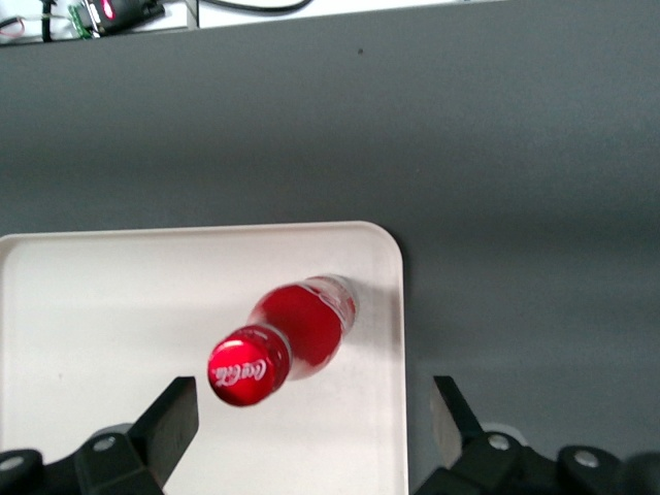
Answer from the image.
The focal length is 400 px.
Q1. Please verify whether the lens is less than 7 centimeters from the bottle @ (283,344).
A1. no

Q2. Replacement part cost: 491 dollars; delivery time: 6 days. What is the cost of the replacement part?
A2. The replacement part costs 491 dollars.

Q3. Quick one: depth of the point at (403,453)?
A3. about 31.6 centimeters

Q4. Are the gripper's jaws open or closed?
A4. The gripper's jaws are open, with a gap between them.

Q5. Find the distance between the point at (322,267) and the camera.
A5. about 32.8 centimeters

Q6. Range to the tray @ (102,308)?
A6. about 34.8 centimeters

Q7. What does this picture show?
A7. A small bottle with a red Coca-Cola cap sits on a pale tray, with black gripper jaws at the bottom edge of the view.

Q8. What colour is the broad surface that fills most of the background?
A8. The background surface is dark grey.

